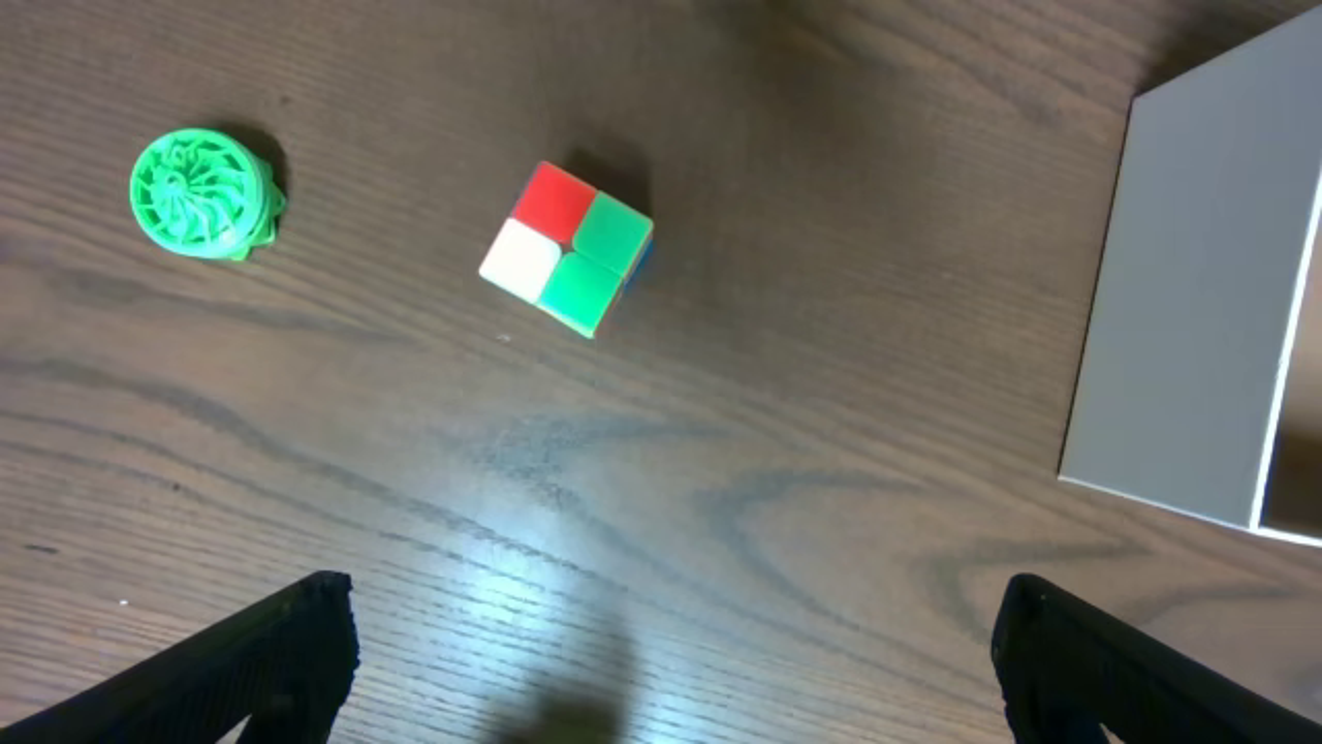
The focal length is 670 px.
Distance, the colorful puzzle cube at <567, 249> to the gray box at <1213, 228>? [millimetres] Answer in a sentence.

The 3D distance between the colorful puzzle cube at <567, 249> and the gray box at <1213, 228> comes to 248 millimeters.

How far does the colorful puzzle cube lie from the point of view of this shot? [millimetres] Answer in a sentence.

Seen from the camera, the colorful puzzle cube lies at a depth of 252 millimeters.

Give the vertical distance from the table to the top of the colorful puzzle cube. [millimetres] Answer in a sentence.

Measured up from the table, the highest point of the colorful puzzle cube is at 51 millimeters.

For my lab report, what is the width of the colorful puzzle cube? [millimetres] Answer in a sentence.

The breadth of the colorful puzzle cube is about 48 millimeters.

